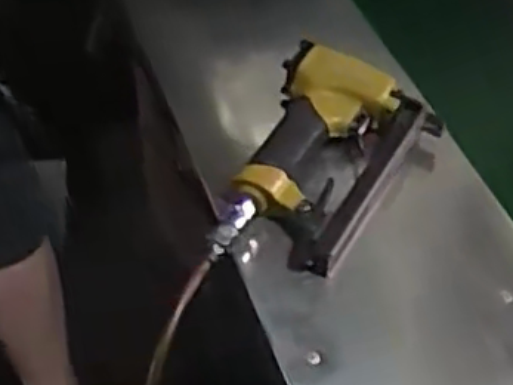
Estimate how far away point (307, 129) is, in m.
0.68
